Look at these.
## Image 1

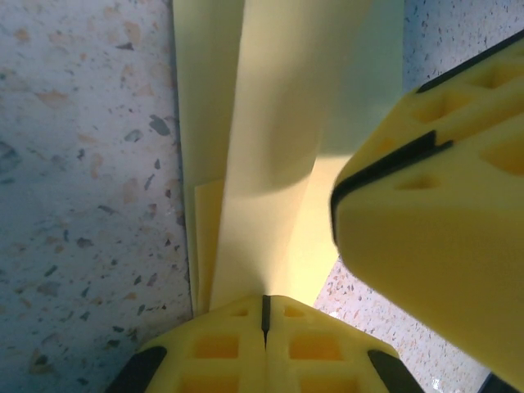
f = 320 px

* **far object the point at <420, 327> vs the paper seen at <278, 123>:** The point at <420, 327>
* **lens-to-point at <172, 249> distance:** 7.4 cm
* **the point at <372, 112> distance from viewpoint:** 11.4 cm
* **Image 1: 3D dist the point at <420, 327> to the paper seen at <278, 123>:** 15.9 cm
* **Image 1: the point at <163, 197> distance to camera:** 7.1 cm
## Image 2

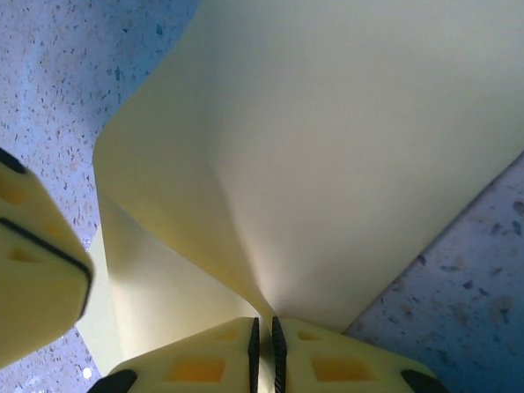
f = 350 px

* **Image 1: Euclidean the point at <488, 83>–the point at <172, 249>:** 7.8 cm
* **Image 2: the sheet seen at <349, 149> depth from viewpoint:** 8.1 cm
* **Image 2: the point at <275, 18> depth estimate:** 9.2 cm
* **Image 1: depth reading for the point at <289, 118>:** 8.6 cm
